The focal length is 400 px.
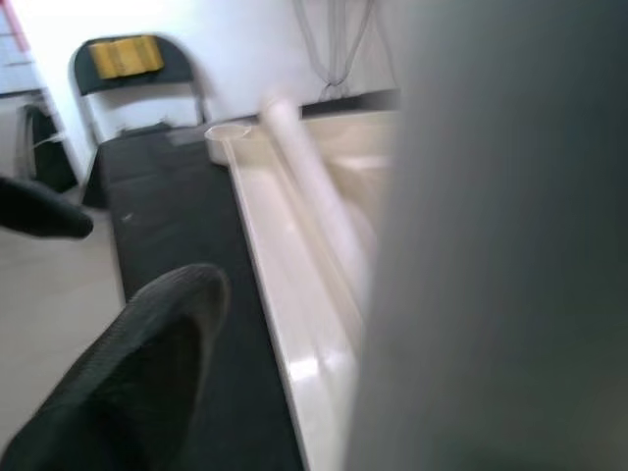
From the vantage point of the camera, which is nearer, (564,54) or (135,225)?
(564,54)

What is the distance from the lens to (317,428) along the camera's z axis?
0.210 meters

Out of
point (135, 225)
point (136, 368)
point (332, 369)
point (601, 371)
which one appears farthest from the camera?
point (135, 225)

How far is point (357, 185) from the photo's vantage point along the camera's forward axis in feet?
1.374

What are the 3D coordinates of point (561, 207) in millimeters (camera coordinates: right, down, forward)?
(74, -7, 119)

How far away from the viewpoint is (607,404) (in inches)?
4.17

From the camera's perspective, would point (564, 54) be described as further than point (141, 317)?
Yes

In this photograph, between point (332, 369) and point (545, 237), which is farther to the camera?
point (332, 369)

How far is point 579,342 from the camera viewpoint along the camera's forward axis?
0.371 ft

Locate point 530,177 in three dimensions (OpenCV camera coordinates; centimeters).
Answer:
(6.9, -1.7, 12.7)

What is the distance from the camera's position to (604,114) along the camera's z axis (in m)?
0.111

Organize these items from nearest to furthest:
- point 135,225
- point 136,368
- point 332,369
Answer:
1. point 136,368
2. point 332,369
3. point 135,225

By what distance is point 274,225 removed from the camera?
1.234ft

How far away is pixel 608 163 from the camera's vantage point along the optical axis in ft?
0.362

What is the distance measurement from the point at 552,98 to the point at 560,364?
80mm

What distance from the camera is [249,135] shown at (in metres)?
0.507

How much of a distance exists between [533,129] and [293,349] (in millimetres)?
183

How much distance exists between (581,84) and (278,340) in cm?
20.7

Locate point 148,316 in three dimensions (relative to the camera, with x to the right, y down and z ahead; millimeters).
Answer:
(-31, 16, 73)

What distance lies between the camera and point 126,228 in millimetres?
441

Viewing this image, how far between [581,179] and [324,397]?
6.72 inches

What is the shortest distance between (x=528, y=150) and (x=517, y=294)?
47 mm

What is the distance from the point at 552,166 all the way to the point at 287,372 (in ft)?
0.588
